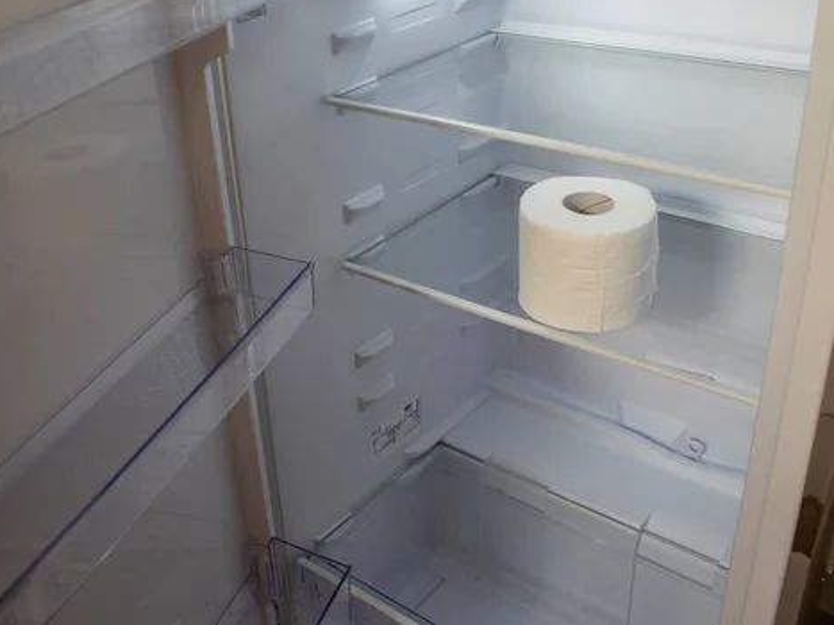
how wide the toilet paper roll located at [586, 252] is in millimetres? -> Roughly 102 mm
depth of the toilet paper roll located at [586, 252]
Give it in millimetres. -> Roughly 985 mm
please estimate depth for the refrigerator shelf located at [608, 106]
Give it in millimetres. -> Roughly 1210 mm
